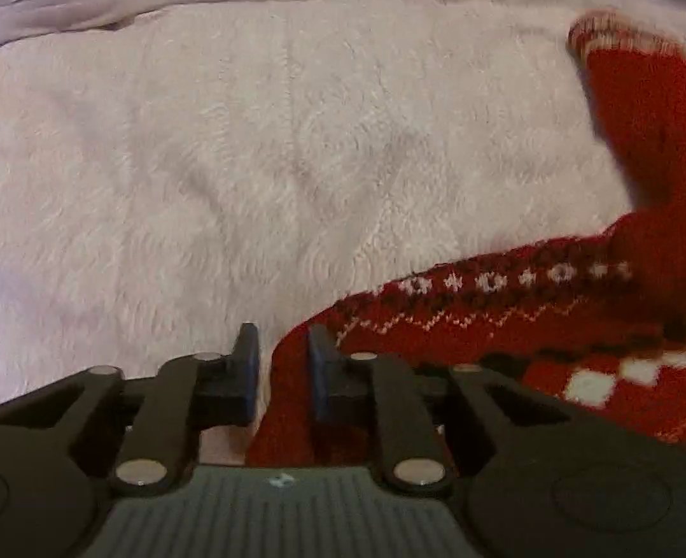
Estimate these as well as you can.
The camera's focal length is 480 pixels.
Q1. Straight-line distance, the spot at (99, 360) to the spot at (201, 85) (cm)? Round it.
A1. 13 centimetres

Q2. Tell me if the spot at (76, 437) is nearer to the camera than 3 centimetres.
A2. no

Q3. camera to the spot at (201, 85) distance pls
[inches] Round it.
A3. 8 inches

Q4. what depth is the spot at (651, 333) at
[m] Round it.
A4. 0.16 metres

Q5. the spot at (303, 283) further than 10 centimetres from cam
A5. yes

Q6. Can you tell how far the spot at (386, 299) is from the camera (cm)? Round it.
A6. 15 centimetres

